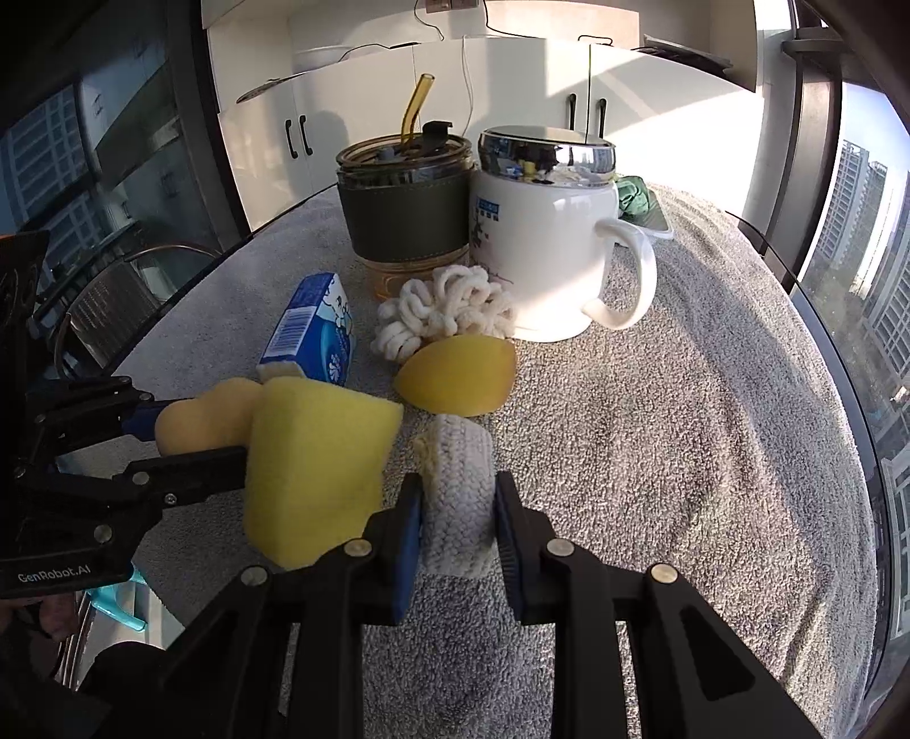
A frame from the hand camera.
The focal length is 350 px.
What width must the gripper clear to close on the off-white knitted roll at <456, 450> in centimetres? 2.1
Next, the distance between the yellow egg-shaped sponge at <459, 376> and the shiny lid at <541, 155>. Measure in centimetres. 11.1
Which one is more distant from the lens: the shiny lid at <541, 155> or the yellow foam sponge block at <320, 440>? shiny lid
